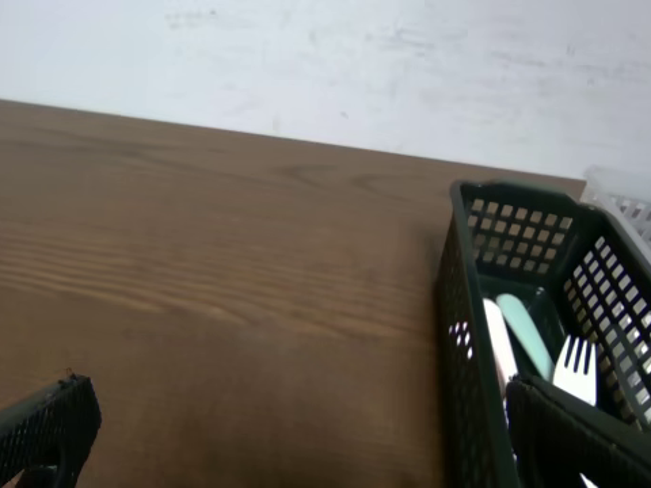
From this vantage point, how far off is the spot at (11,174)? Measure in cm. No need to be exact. 43 cm from the camera.
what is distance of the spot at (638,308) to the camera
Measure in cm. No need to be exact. Estimated at 29 cm.
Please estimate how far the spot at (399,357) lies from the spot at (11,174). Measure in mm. Approximately 418 mm.
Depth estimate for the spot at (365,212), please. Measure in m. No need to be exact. Looks like 0.47 m.
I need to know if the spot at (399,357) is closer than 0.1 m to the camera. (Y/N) N
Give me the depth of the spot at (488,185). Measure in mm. 361 mm.
